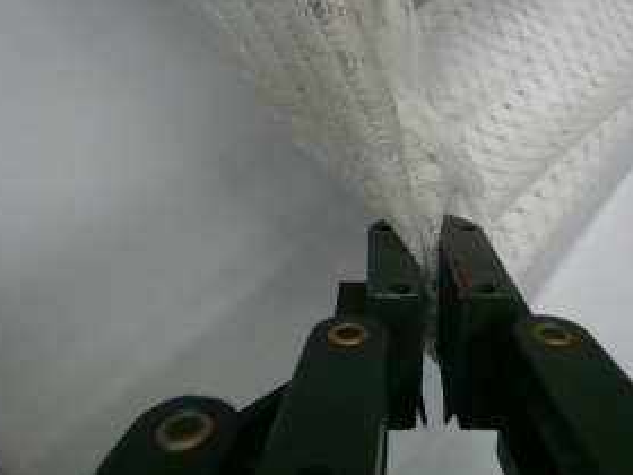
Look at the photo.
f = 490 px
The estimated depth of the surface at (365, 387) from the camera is 2.4 inches.
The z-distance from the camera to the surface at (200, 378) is 5.1 inches.
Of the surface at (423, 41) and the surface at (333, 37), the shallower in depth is the surface at (333, 37).
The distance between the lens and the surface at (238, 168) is 5.8 inches.
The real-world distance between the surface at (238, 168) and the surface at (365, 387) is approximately 3.9 inches.
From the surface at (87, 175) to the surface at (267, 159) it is 1.9 inches.
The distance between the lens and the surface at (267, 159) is 5.9 inches.
